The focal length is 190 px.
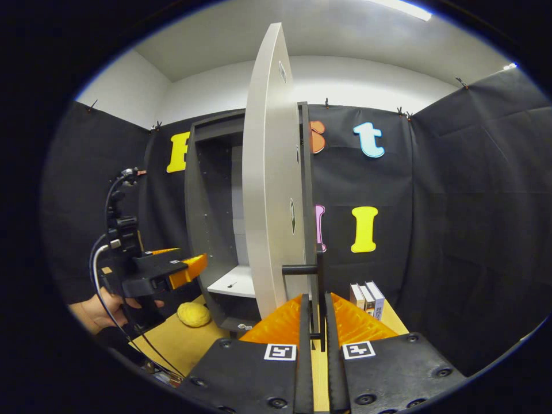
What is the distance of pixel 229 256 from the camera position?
662 millimetres

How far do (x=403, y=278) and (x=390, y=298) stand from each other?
0.200m

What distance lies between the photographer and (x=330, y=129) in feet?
3.449

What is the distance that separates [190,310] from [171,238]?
43.2 cm

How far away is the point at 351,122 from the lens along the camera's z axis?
104.4 cm

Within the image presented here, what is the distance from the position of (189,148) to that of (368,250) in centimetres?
112.0

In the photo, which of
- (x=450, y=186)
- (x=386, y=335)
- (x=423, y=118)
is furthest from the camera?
(x=423, y=118)

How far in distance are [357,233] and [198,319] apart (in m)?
1.031

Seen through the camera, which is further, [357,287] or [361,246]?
[361,246]

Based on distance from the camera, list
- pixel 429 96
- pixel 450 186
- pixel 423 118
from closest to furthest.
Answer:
pixel 450 186, pixel 423 118, pixel 429 96

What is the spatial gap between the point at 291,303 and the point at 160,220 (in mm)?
990

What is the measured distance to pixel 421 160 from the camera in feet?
2.874

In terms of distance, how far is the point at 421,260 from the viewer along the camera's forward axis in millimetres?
830

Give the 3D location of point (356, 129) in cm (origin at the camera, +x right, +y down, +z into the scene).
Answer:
(50.3, -59.5, 103.1)

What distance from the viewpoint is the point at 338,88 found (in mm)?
1104

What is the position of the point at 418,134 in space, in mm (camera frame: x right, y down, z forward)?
(932, -581, 875)

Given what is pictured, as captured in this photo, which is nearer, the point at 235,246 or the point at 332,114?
the point at 235,246

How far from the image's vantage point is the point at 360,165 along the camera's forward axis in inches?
40.50

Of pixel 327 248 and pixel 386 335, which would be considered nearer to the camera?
pixel 386 335

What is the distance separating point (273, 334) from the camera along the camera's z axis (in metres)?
0.071

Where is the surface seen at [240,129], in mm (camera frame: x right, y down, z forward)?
(-106, -235, 454)

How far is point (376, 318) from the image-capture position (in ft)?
1.640

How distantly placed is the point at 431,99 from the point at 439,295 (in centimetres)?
188.3
